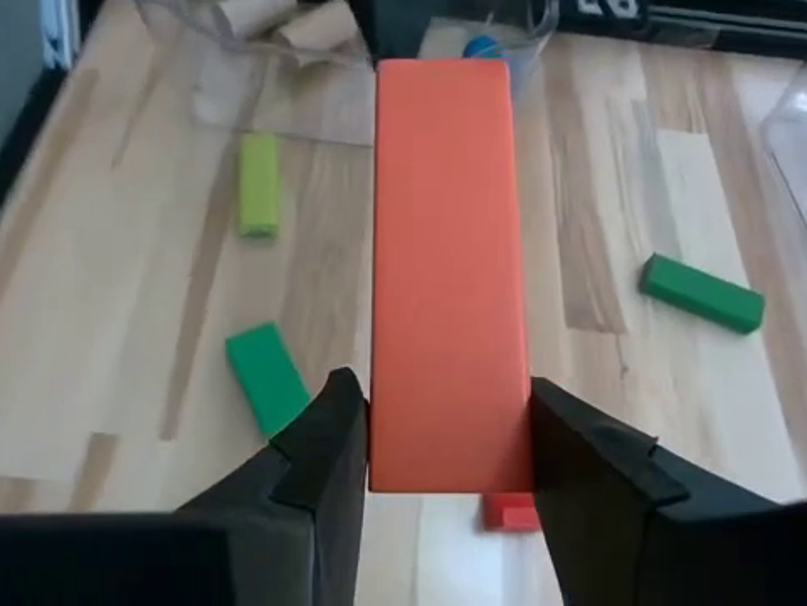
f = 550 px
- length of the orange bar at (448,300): 0.09 metres
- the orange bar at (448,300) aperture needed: 0.03 metres
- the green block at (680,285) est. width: 0.03 metres
